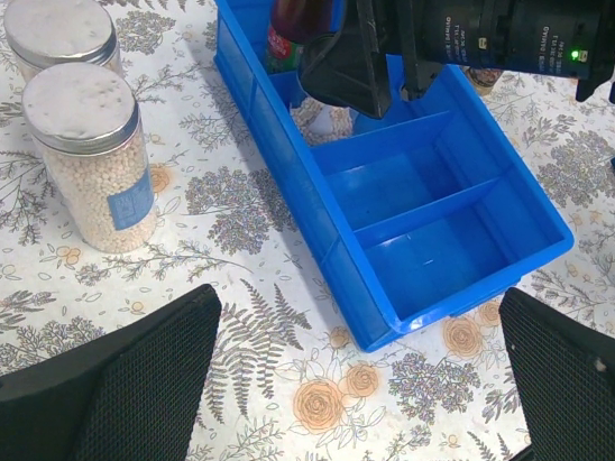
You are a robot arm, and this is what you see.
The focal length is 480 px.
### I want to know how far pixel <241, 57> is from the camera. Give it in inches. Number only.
17.0

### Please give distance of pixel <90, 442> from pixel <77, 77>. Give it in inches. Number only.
10.1

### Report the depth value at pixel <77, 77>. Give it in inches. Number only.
11.4

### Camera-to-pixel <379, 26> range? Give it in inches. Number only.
11.4

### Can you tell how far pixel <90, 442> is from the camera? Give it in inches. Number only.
3.3

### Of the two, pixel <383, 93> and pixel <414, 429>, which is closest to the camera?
pixel <383, 93>

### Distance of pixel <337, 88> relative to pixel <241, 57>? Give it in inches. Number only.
4.4

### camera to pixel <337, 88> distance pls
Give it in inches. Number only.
14.5

